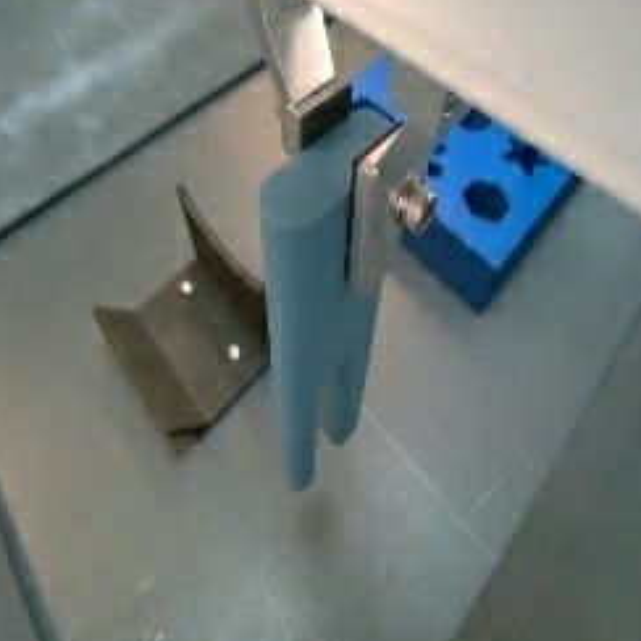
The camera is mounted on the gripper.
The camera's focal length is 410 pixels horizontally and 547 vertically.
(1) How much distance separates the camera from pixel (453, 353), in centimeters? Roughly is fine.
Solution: Around 37 centimeters
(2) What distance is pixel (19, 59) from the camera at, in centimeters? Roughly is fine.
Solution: Around 43 centimeters
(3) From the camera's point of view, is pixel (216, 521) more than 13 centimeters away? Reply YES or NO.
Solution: YES
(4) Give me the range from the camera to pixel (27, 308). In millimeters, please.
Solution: Around 389 millimeters
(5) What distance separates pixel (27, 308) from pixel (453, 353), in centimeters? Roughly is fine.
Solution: Around 40 centimeters
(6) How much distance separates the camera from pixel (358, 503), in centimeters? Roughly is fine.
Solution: Around 31 centimeters
